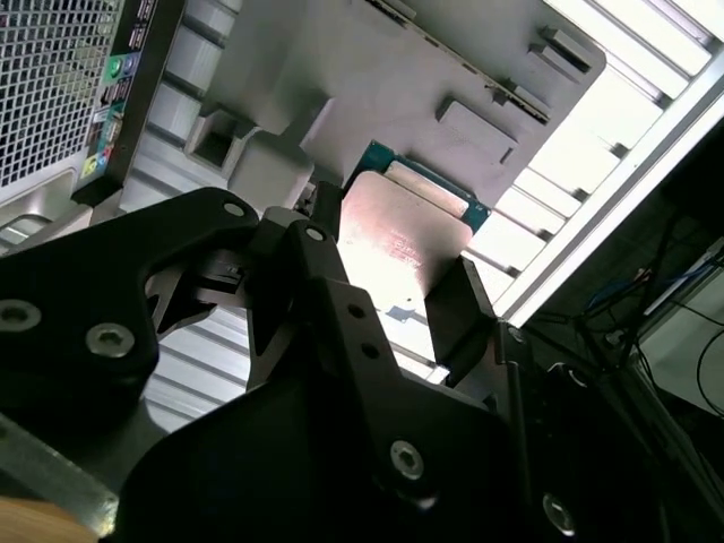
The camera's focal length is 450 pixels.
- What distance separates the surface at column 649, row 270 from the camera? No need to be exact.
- 124 centimetres or so.
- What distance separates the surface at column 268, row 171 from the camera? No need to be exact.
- 19 centimetres or so.
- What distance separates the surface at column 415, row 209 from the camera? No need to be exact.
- 14 centimetres or so.
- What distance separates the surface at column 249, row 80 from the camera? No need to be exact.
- 30 centimetres or so.
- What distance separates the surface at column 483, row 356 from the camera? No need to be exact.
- 12 centimetres or so.
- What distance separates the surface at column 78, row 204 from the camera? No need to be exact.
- 29 centimetres or so.
